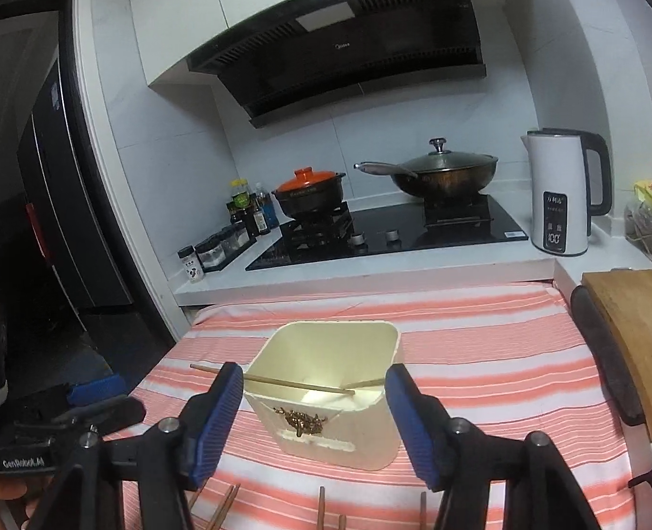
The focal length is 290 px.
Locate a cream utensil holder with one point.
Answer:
(331,399)

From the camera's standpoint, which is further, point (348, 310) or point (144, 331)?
point (144, 331)

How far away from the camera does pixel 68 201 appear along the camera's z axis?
2.524ft

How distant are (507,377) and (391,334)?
0.618 ft

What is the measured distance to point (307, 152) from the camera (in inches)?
43.48

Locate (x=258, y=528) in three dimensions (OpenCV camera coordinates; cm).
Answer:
(-7.0, 28.5, 21.4)

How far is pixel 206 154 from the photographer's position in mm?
1034

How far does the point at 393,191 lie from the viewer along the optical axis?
42.64 inches

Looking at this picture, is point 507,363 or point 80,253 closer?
point 507,363

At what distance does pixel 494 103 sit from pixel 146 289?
4.329 feet

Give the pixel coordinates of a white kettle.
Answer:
(564, 189)

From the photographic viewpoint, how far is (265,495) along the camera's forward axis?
256 mm

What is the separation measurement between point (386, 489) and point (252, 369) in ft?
0.668

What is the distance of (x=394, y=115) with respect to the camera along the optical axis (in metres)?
0.945

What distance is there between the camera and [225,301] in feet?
2.469

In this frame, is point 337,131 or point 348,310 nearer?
point 348,310

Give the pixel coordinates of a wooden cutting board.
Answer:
[650,341]

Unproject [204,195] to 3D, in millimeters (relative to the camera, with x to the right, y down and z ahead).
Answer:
(-453, -270, 1011)

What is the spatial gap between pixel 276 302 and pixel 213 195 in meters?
0.630

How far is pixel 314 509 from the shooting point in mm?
231
